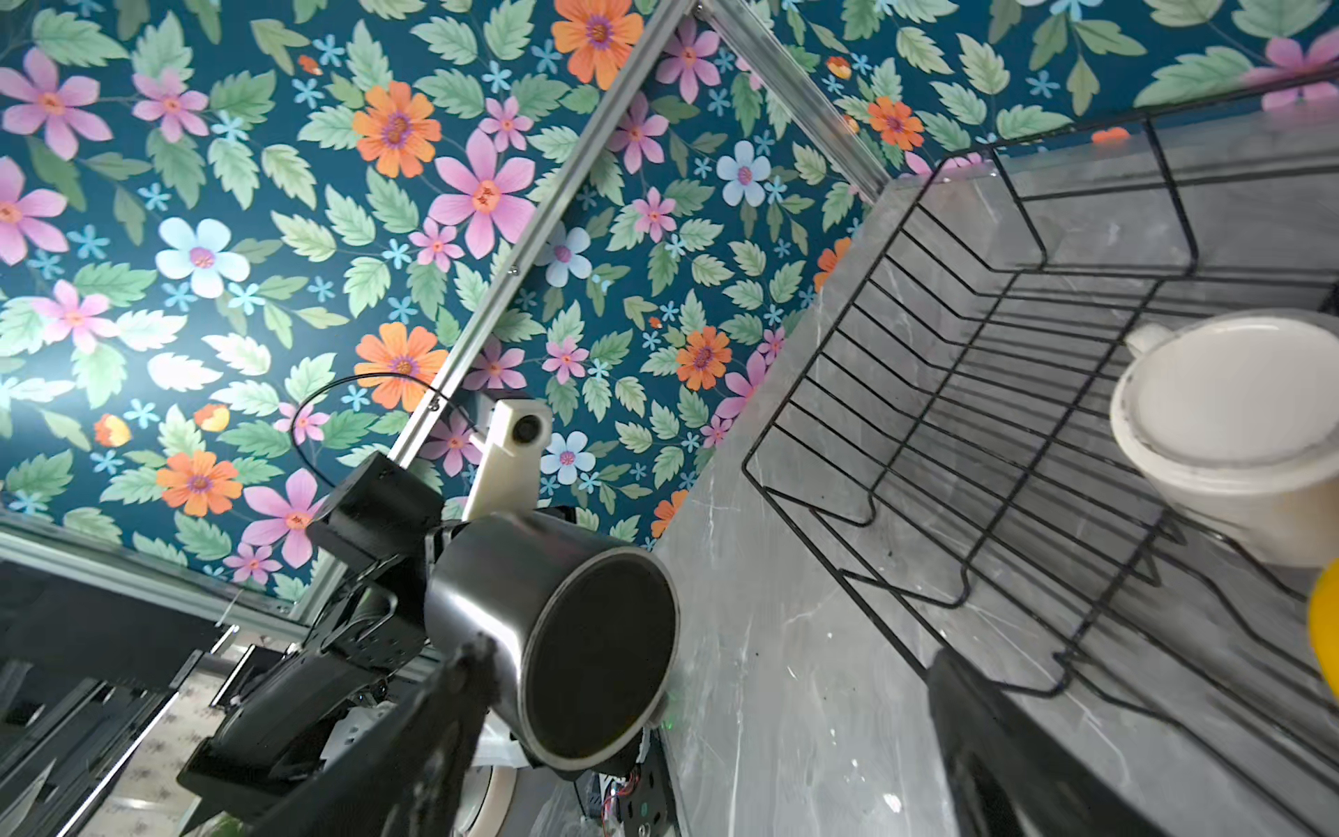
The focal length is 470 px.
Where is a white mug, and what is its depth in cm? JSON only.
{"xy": [1224, 399], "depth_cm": 19.7}
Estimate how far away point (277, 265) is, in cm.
59.5
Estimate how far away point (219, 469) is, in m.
0.63
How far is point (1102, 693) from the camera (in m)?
0.26
